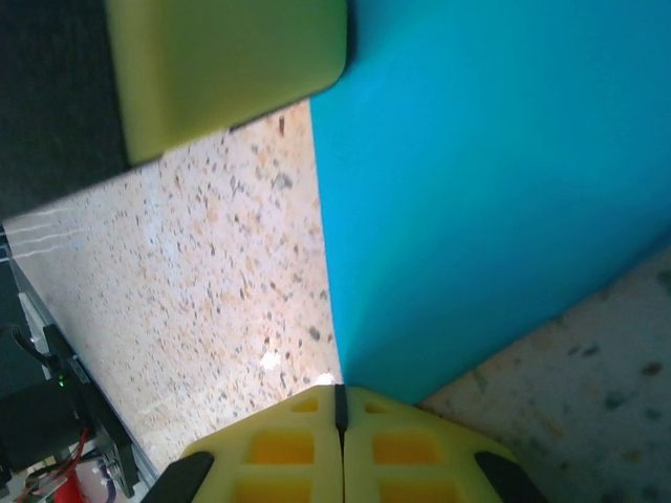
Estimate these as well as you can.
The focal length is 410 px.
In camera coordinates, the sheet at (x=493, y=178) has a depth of 5.7 centimetres.
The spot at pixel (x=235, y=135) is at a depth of 10.0 centimetres.
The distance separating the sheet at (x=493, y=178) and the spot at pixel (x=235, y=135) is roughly 6.6 centimetres.
